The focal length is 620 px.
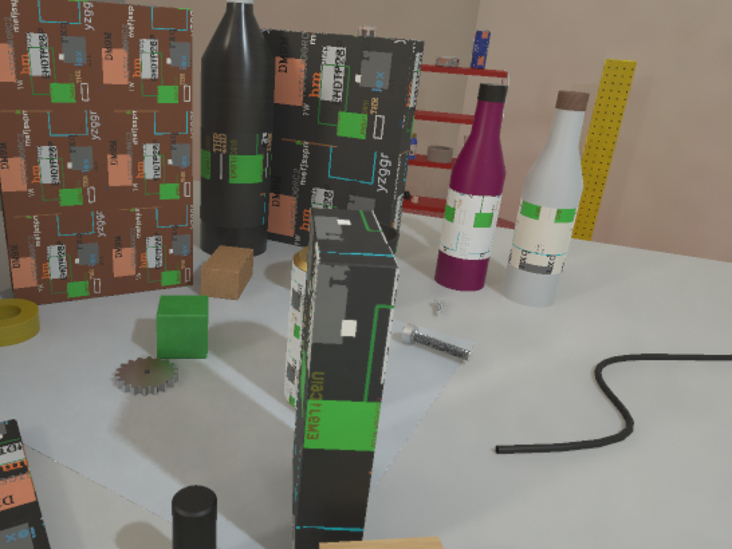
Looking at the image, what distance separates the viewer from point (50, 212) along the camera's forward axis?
562 millimetres

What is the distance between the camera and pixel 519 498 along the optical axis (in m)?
0.416

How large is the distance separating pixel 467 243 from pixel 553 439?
11.40 inches

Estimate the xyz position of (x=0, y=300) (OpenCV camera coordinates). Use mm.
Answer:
(-341, 24, 547)

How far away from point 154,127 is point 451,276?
371 mm

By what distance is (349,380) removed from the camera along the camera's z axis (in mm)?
294

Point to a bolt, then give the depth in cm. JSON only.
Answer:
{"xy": [414, 336], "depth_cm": 59.4}

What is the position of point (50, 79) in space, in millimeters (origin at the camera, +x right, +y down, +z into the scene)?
(-279, -173, 524)

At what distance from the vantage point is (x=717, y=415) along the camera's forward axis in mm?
547

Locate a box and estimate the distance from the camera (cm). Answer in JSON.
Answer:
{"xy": [91, 143], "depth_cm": 56.2}

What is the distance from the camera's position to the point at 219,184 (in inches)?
28.80

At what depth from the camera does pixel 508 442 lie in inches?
18.63

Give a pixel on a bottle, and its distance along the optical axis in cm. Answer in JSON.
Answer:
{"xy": [547, 209], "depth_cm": 68.3}

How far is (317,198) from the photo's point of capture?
0.802m

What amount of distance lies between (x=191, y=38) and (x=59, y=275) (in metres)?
0.265

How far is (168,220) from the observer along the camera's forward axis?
63.0cm
